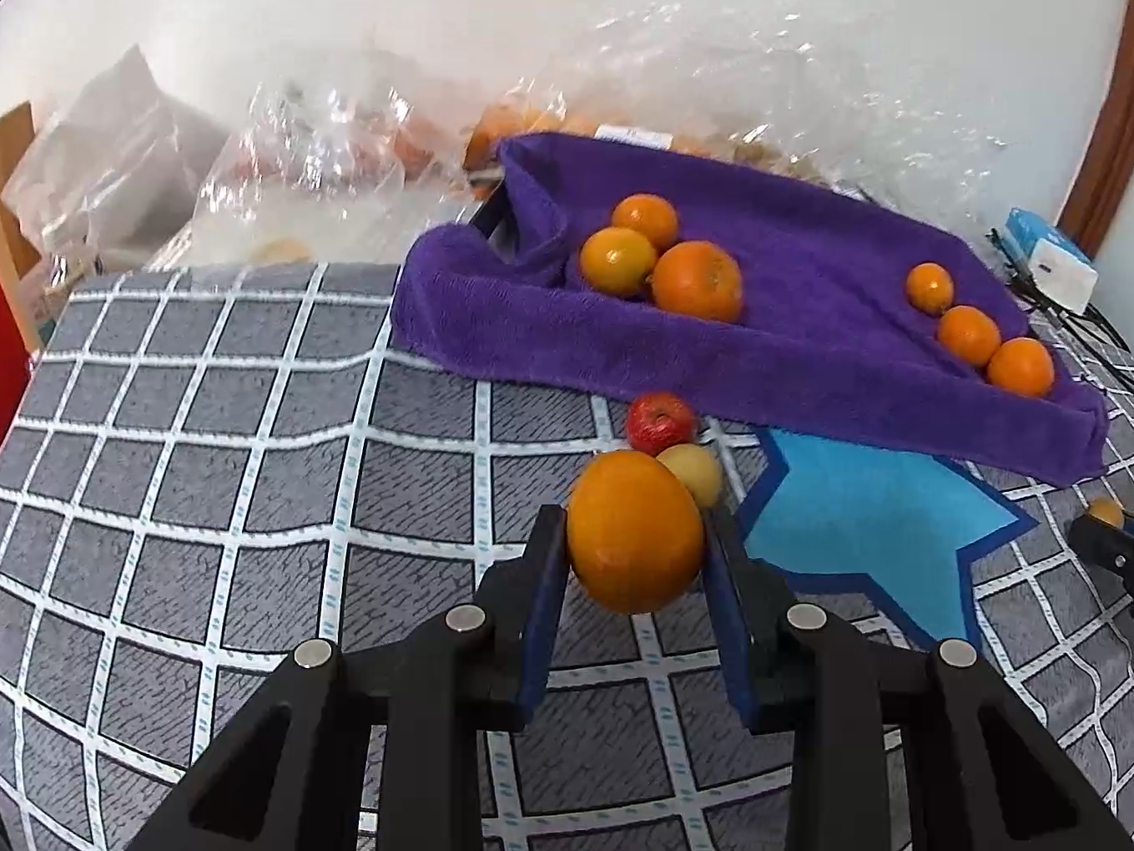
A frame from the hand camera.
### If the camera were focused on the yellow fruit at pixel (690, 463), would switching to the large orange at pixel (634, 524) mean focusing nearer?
yes

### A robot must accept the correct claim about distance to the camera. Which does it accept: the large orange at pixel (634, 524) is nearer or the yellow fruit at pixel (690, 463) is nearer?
the large orange is nearer

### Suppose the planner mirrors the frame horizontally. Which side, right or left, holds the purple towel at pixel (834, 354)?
left

